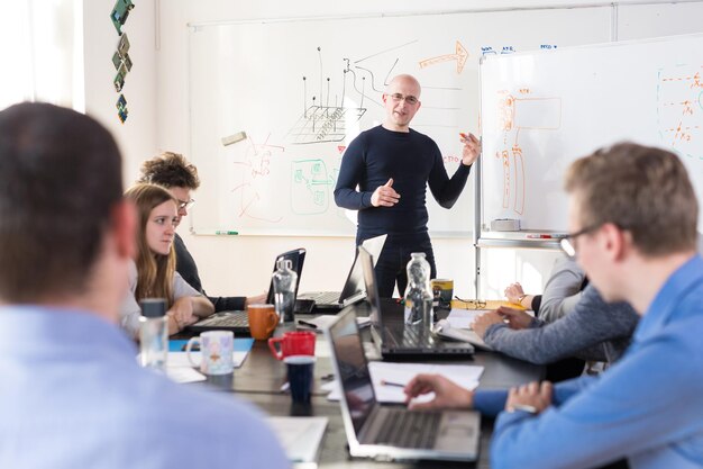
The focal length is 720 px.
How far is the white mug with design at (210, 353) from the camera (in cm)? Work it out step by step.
Edges: (185, 351), (233, 351)
Real size ~ 11.1 cm
Apparent size = 233 - 185 = 48 px
Depth = focal length * real size / apparent size = 720 * 11.1 / 48 = 166.5 cm
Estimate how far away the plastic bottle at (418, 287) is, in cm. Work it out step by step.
Edges: (418, 252), (418, 328)
Real size ~ 23.6 cm
Apparent size = 328 - 252 = 76 px
Depth = focal length * real size / apparent size = 720 * 23.6 / 76 = 223.6 cm
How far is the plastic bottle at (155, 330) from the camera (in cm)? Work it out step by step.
Edges: (153, 298), (154, 370)
Real size ~ 15.8 cm
Apparent size = sqrt((154 - 153)**2 + (370 - 298)**2) = 72 px
Depth = focal length * real size / apparent size = 720 * 15.8 / 72 = 158.0 cm
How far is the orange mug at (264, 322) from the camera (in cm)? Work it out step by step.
Edges: (262, 304), (262, 340)
Real size ~ 10.5 cm
Apparent size = 340 - 304 = 36 px
Depth = focal length * real size / apparent size = 720 * 10.5 / 36 = 210.0 cm
